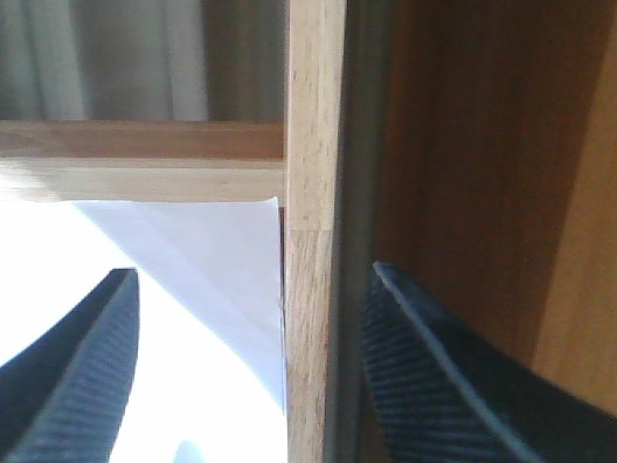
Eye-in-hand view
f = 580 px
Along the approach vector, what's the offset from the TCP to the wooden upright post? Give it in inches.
3 in

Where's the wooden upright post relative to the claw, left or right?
right

